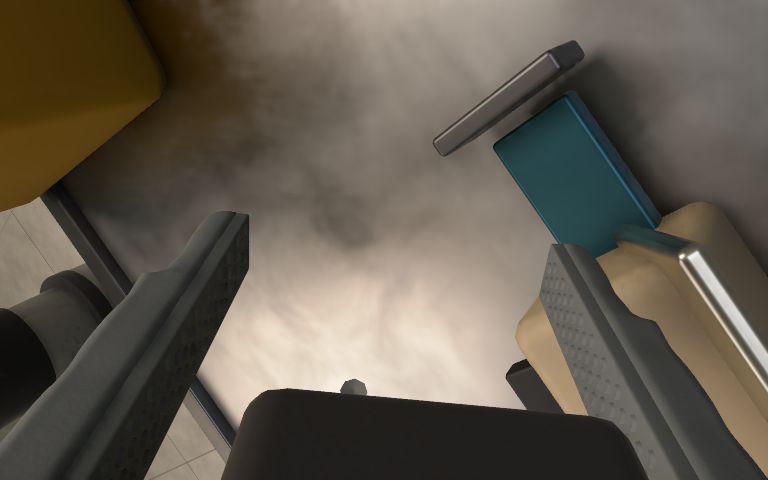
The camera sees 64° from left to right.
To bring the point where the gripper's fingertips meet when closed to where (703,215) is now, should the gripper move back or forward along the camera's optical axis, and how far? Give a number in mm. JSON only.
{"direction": "forward", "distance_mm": 34}

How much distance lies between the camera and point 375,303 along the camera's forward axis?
1.061 ft

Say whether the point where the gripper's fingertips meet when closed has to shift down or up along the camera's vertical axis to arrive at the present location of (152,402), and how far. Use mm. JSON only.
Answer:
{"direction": "down", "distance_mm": 23}

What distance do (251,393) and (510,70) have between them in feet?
0.920

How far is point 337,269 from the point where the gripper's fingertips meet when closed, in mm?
163

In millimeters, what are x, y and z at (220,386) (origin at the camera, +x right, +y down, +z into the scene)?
(-115, 103, 431)

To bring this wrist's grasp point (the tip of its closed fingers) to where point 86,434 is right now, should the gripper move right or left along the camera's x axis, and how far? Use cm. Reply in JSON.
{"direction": "left", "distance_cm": 4.5}

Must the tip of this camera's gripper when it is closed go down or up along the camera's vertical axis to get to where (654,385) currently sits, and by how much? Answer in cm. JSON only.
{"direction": "down", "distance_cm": 2.1}

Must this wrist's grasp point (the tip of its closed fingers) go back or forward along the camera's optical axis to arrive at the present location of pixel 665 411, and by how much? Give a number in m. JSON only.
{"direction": "back", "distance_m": 0.066}

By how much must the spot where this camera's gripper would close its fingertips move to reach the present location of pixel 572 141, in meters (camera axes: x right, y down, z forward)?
(0.063, -0.039, 0.048)

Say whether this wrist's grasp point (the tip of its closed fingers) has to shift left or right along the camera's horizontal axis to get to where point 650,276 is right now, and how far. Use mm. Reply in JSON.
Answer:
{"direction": "right", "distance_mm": 75}

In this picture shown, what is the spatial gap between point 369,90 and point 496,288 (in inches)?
4.21

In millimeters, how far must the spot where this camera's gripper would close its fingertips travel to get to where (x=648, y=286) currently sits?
76

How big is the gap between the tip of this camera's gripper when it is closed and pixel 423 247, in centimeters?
12.6

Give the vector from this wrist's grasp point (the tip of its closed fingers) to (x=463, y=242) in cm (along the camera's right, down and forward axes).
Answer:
(3.3, -0.3, 11.2)

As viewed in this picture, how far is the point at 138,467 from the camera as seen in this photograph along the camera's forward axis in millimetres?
96

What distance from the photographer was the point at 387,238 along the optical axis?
0.994 ft

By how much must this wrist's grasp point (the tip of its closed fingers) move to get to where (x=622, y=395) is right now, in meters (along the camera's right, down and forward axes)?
(0.039, 0.024, -0.058)

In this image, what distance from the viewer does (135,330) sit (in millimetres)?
109

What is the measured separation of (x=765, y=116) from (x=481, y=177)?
0.105 meters
